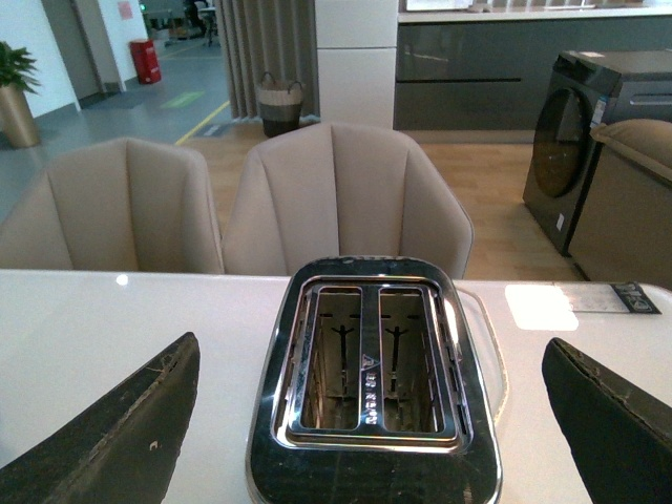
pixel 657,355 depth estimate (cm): 55.7
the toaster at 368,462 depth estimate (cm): 23.2
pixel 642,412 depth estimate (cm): 7.3
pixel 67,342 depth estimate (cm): 60.5
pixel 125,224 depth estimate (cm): 87.4
